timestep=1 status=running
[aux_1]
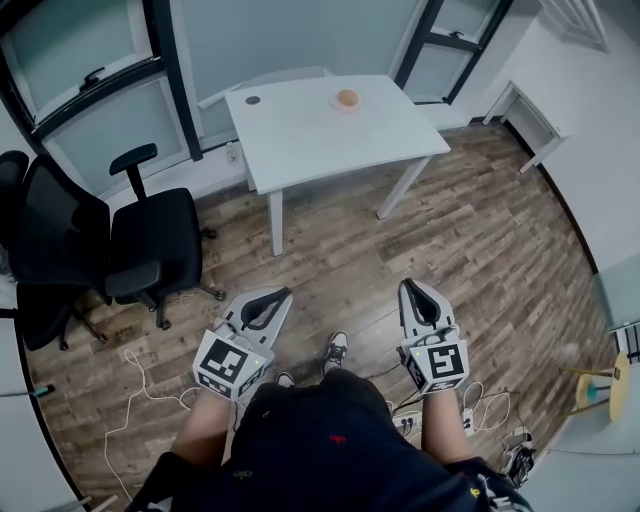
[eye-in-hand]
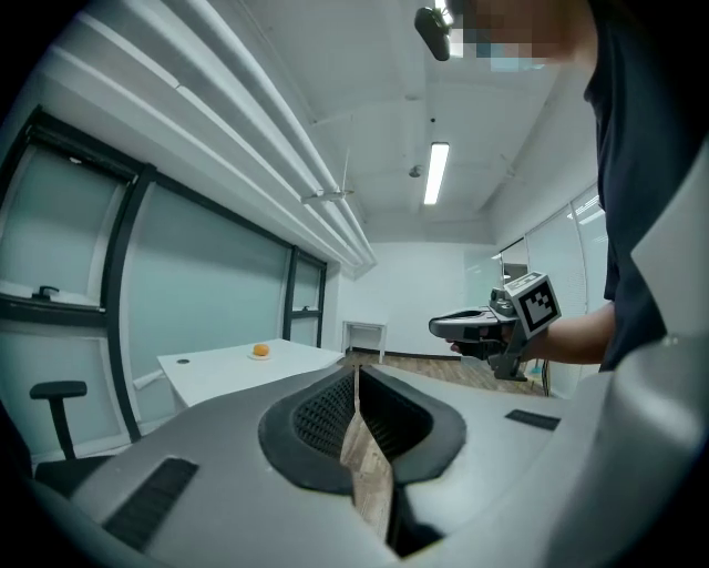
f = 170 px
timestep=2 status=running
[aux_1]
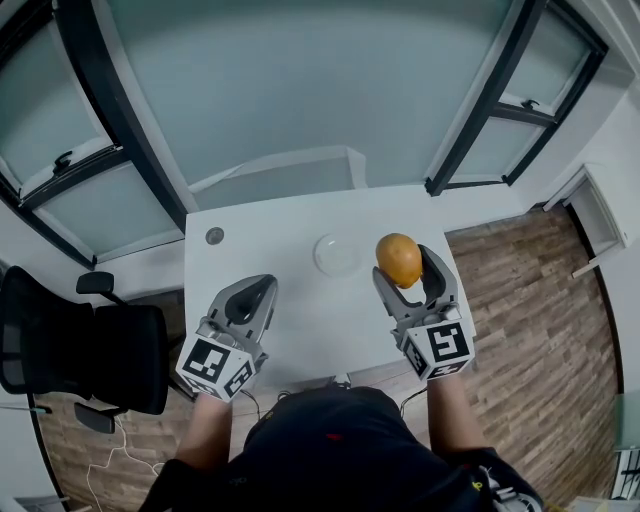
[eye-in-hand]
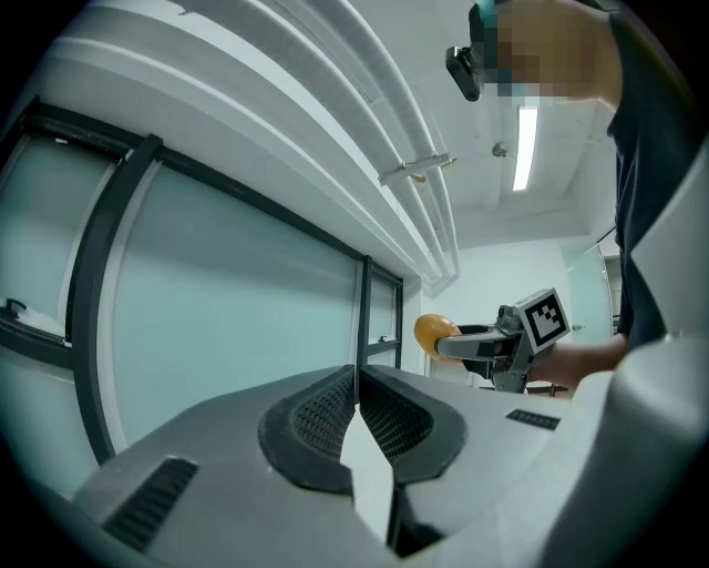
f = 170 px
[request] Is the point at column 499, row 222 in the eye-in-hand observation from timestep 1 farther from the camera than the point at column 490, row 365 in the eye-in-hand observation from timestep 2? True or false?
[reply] True.
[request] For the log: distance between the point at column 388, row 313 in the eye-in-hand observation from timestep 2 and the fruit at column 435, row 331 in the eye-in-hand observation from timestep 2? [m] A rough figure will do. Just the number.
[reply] 1.9
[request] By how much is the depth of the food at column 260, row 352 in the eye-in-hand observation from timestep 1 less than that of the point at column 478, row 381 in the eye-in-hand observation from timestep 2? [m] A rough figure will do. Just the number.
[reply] 1.3
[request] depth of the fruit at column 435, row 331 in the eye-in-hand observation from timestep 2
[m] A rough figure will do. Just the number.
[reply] 0.2
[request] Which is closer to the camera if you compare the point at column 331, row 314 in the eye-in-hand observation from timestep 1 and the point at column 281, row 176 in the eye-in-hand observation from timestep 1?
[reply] point at column 281, row 176 in the eye-in-hand observation from timestep 1
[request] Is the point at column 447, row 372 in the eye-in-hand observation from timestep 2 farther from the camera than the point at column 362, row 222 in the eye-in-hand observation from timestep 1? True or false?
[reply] False.
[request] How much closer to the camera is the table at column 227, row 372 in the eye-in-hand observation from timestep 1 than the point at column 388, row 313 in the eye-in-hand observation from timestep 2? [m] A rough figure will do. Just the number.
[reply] 1.5
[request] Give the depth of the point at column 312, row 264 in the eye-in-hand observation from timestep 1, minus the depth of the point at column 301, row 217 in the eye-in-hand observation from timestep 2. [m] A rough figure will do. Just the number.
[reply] 1.6
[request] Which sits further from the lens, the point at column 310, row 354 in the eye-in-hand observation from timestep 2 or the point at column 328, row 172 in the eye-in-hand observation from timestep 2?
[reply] point at column 310, row 354 in the eye-in-hand observation from timestep 2
